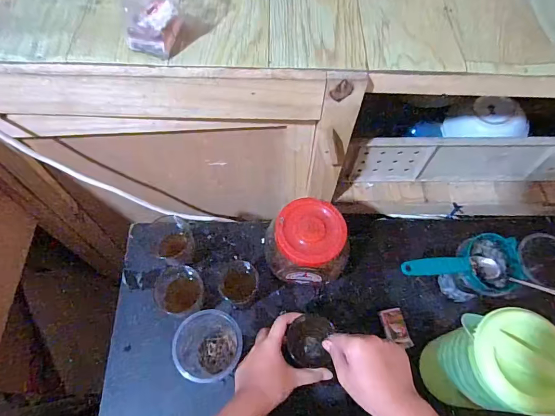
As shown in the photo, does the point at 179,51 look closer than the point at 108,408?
Yes

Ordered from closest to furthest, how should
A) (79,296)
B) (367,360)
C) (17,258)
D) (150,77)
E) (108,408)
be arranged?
(367,360), (150,77), (108,408), (17,258), (79,296)

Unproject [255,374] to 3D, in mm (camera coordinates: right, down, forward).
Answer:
(-28, 206, 454)

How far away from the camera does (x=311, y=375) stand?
490 millimetres

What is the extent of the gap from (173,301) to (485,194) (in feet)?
2.115

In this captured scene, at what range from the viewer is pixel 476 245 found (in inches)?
22.58

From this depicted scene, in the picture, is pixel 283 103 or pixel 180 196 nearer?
pixel 283 103

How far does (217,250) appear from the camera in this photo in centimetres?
65.6

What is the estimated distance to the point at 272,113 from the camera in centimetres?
50.8

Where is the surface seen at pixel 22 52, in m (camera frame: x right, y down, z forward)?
(-0.313, -0.191, 0.452)

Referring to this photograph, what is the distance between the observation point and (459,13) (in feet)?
1.675

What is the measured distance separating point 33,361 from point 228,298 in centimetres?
43.2

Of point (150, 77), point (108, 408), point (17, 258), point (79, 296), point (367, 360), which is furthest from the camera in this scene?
point (79, 296)

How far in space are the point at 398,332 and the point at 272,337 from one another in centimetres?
22.6

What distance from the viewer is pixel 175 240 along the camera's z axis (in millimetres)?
602

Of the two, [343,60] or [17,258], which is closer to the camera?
[343,60]

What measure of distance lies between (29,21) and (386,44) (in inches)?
18.32

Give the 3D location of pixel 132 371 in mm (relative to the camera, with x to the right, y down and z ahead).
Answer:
(-222, 250, 562)

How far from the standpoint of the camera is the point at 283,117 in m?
0.516

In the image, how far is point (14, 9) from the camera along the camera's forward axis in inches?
19.21

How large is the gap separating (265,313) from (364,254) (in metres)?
0.212

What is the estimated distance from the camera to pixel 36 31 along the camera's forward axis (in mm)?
469

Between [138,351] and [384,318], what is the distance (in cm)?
39.8
